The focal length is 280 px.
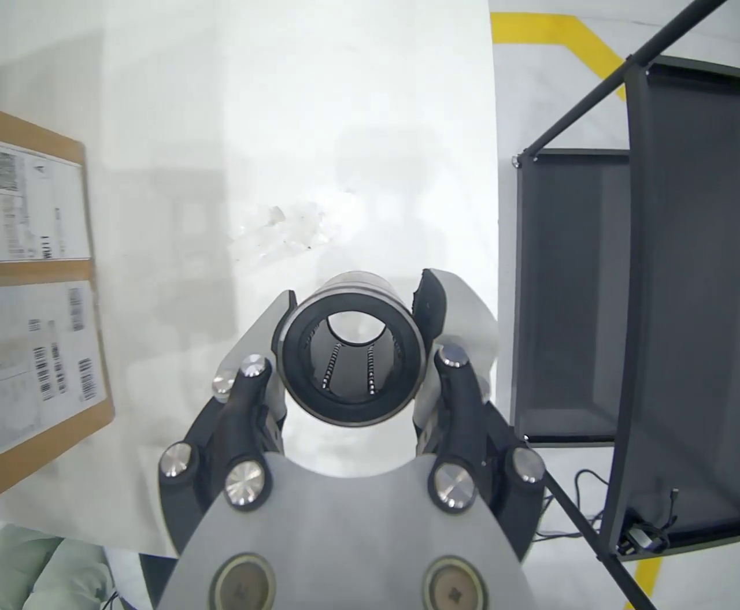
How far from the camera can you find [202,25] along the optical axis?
0.188m

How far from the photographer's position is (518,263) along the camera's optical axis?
2.492 ft

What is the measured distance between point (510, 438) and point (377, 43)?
0.246 meters

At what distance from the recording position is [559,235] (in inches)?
28.21

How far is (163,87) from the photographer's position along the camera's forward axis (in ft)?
0.635

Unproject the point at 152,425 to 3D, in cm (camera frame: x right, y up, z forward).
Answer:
(-17.9, -11.1, 22.7)

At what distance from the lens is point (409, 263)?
0.198 metres

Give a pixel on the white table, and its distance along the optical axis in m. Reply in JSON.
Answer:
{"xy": [300, 144], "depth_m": 0.193}

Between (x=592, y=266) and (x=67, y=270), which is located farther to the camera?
(x=592, y=266)

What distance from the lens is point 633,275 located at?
378 millimetres

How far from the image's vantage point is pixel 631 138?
36.8 centimetres

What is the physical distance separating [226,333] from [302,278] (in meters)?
0.074

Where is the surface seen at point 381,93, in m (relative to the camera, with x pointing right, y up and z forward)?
(0.014, 0.143, 0.186)

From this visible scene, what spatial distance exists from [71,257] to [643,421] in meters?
0.713

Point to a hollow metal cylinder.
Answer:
(350, 361)

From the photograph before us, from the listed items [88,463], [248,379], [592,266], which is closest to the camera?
[248,379]

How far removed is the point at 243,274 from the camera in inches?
8.13

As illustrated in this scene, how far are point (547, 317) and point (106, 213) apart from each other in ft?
2.957

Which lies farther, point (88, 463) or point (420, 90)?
point (88, 463)
